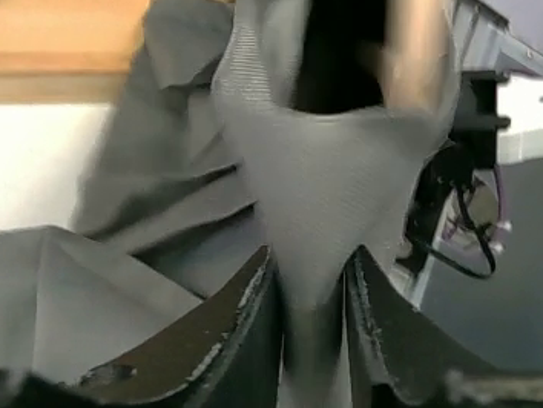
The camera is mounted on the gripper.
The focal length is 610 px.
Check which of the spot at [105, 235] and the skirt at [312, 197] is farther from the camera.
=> spot at [105, 235]
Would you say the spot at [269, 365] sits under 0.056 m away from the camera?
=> no
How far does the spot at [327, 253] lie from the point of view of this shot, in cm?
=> 12.6
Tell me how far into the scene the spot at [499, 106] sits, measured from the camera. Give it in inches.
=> 18.8
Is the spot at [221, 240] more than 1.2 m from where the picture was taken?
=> no
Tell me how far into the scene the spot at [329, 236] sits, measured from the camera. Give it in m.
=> 0.125
